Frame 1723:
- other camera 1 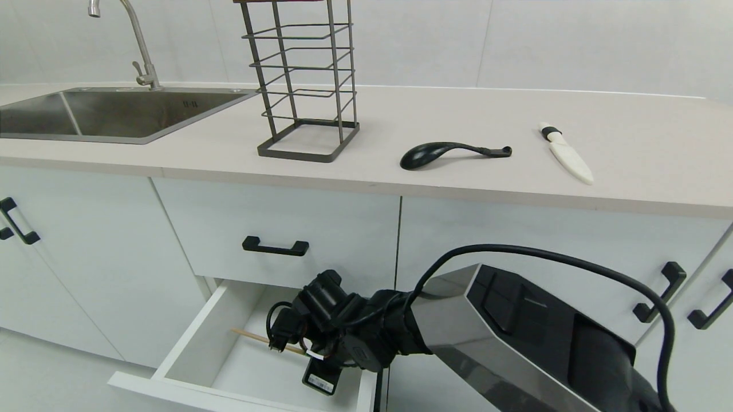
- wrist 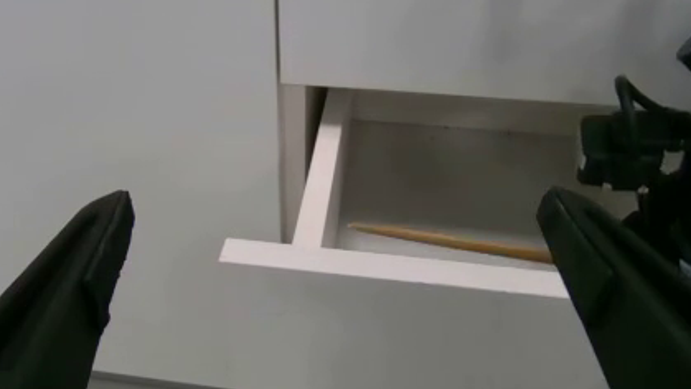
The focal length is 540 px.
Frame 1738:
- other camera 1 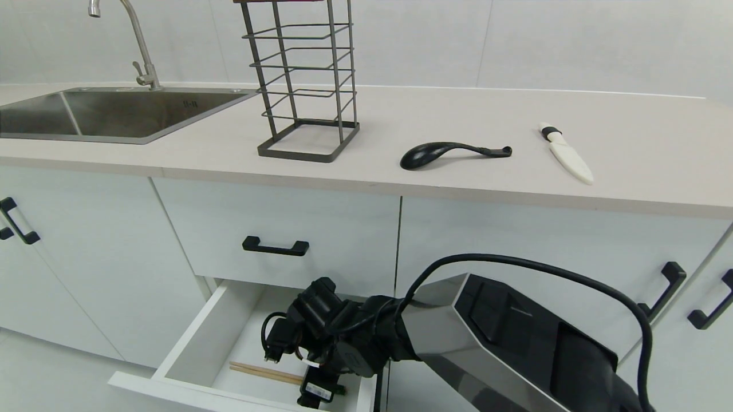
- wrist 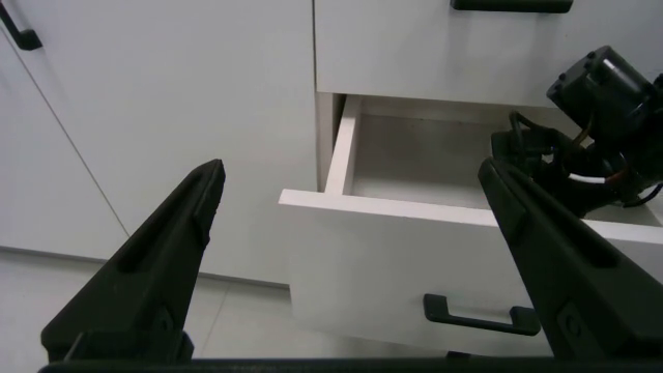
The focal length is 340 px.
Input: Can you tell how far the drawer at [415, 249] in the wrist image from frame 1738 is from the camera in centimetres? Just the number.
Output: 28.8
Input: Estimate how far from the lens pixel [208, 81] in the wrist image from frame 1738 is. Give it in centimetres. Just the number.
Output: 41.7
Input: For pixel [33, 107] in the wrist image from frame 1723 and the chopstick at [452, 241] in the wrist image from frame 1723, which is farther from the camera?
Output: chopstick at [452, 241] in the wrist image from frame 1723
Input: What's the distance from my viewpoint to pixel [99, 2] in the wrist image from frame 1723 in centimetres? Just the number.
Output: 38.5
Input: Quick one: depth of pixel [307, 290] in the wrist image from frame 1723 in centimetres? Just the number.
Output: 27.6
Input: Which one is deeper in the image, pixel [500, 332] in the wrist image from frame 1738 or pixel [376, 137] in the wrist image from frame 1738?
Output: pixel [376, 137] in the wrist image from frame 1738
